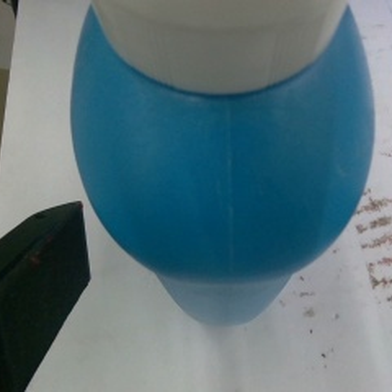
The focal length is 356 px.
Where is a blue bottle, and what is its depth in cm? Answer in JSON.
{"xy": [221, 179], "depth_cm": 4.7}
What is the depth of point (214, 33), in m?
0.034
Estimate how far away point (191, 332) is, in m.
0.195
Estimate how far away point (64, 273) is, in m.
0.081
